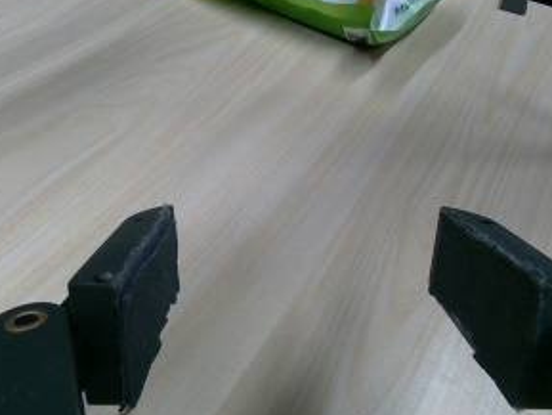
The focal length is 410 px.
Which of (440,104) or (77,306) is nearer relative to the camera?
(77,306)

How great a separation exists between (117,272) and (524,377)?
7.3 centimetres

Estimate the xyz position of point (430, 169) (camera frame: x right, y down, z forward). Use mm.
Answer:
(79, -20, 214)

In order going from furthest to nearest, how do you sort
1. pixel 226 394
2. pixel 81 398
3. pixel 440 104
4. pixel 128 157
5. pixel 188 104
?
pixel 440 104 > pixel 188 104 > pixel 128 157 > pixel 226 394 > pixel 81 398

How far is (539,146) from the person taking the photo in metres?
0.235

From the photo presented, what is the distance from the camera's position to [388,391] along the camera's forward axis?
0.457 feet

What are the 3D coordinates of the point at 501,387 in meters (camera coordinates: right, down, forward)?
(0.043, 0.034, 0.078)

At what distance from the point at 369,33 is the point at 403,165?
9.8 centimetres

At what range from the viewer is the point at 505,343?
7.7 cm

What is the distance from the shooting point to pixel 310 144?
217 millimetres

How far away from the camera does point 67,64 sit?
0.799 feet

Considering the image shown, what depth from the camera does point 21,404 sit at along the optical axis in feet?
0.162

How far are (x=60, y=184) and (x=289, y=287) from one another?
11.3cm

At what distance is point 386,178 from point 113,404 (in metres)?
0.165

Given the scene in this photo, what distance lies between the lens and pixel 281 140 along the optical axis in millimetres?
217

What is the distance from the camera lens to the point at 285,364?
142 mm

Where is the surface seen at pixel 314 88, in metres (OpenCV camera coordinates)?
(0.023, -0.072, 0.250)

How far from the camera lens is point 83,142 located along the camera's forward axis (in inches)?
7.98

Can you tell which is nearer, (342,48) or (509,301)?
(509,301)

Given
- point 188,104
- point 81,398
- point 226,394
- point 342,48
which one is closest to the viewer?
point 81,398

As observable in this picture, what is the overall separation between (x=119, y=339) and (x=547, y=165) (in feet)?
0.778

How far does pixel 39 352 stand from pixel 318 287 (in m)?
0.117

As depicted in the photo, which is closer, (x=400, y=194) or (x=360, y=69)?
(x=400, y=194)
